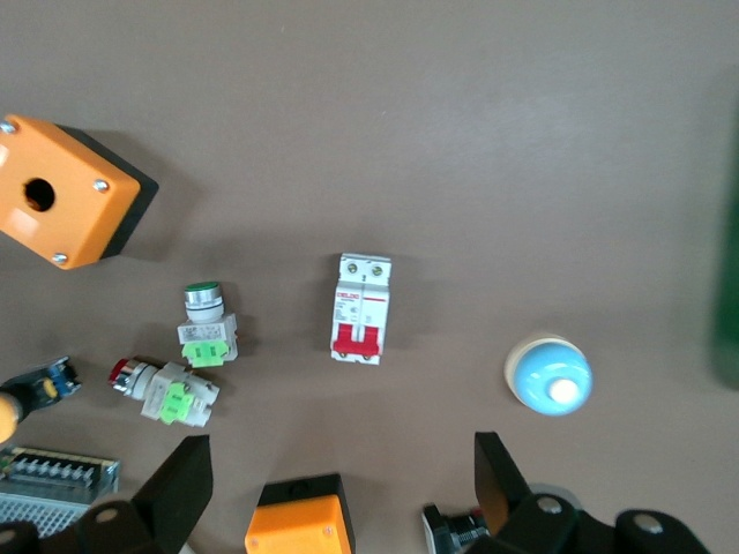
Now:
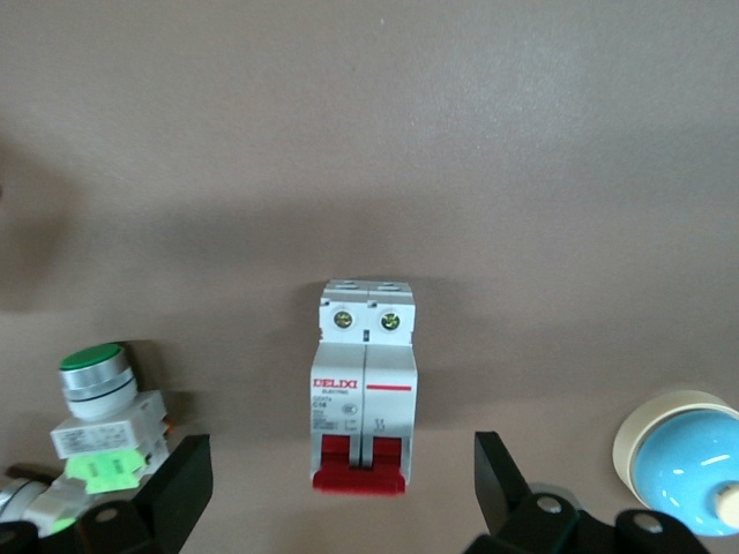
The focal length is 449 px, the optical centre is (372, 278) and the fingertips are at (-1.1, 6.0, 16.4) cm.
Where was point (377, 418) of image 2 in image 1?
[367, 315]
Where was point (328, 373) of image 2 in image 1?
[344, 290]
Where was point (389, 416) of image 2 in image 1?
[373, 315]
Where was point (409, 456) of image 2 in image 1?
[381, 337]
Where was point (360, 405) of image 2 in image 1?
[359, 308]
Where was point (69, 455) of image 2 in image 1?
[185, 342]
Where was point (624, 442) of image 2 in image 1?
[510, 360]
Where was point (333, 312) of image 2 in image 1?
[347, 263]
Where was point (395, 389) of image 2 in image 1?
[377, 300]
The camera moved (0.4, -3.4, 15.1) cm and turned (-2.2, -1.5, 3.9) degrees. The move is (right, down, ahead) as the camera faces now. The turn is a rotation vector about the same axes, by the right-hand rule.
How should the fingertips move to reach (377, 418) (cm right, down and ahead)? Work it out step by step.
Same point in image 1: (367, 315)
Lens distortion: small
Without the rotation = (367, 315) rotated by (2.2, 1.5, -3.9) degrees = (381, 298)
Disparity in y = 298 - 418 = -120 px
Pixels from centre = 298 - 278 = 20 px
Depth = (focal length * move down - pixels from centre * move ahead) / disparity = (449 * (-3.4) - 20 * 15.1) / (-120) = (-1526.6 - 302) / (-120) = -1828.6 / (-120) = 15.2 cm
Right of the camera = (x - centre x) * depth / focal length = (377 - 372) * 15.2 / 449 = 0.2 cm
Down from the camera = (y - centre y) * depth / focal length = (418 - 278) * 15.2 / 449 = 4.7 cm
Offset = (right, down, depth) - fingertips = (0.2, 4.7, 15.2) - (-1.1, 6.0, 16.4) = (1.3, -1.3, -1.2) cm
Is that point where the fingertips would close? maybe
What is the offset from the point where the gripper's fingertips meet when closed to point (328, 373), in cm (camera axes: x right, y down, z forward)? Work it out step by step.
Same point in image 1: (344, 290)
Lens distortion: small
Without the rotation = (344, 290) rotated by (2.2, 1.5, -3.9) degrees = (356, 274)
Disparity in y = 274 - 373 = -99 px
Pixels from centre = 274 - 278 = -4 px
Depth = (focal length * move down - pixels from centre * move ahead) / disparity = (449 * (-3.4) - (-4) * 15.1) / (-99) = (-1526.6 - (-60.4)) / (-99) = -1466.2 / (-99) = 14.8 cm
Right of the camera = (x - centre x) * depth / focal length = (328 - 372) * 14.8 / 449 = -1.5 cm
Down from the camera = (y - centre y) * depth / focal length = (373 - 278) * 14.8 / 449 = 3.1 cm
Offset = (right, down, depth) - fingertips = (-1.5, 3.1, 14.8) - (-1.1, 6.0, 16.4) = (-0.4, -2.9, -1.6) cm
Is that point where the fingertips would close? no
